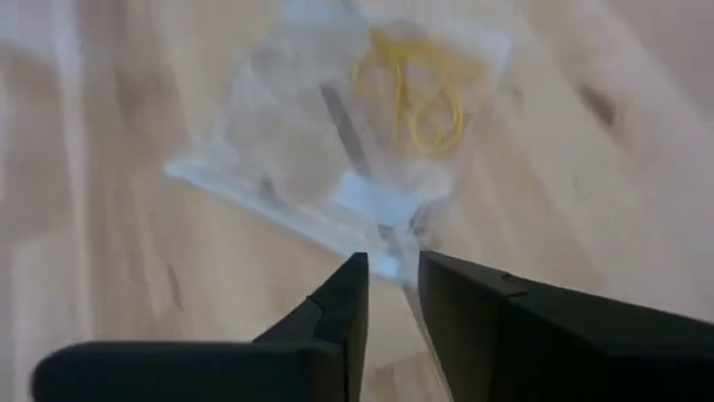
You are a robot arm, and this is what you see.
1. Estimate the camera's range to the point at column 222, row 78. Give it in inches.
9.6
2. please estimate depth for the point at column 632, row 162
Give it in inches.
7.1
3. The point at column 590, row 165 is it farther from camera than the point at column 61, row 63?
No.
